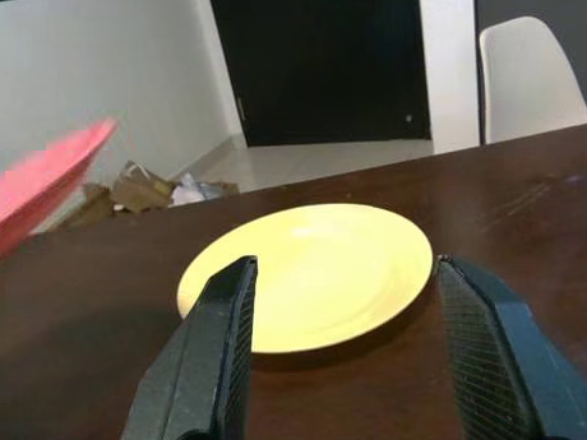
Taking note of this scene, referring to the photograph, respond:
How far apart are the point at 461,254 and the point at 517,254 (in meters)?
0.04

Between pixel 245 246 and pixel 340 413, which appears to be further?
pixel 245 246

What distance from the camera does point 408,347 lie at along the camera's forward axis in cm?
33.5

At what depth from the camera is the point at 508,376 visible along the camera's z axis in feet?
0.24

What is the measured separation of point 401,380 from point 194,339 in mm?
257

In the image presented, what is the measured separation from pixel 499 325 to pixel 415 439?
0.722 feet

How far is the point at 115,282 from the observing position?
50.3cm

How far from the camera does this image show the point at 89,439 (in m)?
0.32

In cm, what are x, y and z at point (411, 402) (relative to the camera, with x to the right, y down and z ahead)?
(6.7, 10.3, 29.6)

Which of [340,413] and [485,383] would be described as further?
[340,413]

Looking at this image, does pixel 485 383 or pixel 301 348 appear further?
pixel 301 348

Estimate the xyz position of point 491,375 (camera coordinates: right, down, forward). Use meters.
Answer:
(0.030, 0.023, 0.079)

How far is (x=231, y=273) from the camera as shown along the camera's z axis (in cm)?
9.9

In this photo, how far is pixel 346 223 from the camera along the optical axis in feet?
1.63

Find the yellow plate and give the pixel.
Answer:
[310,268]

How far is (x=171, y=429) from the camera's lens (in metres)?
0.07

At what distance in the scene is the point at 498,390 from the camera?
0.251ft

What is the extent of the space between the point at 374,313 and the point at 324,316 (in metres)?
0.04
